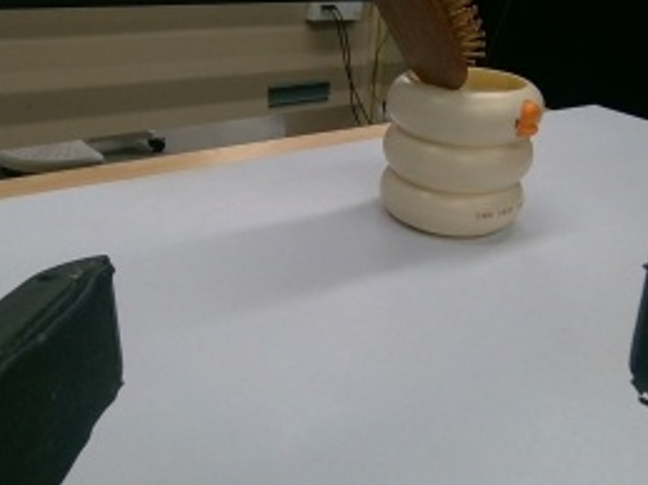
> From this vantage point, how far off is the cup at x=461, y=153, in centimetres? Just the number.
34.5
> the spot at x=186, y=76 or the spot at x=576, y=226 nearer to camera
spot at x=576, y=226
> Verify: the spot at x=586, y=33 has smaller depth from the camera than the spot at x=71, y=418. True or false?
False
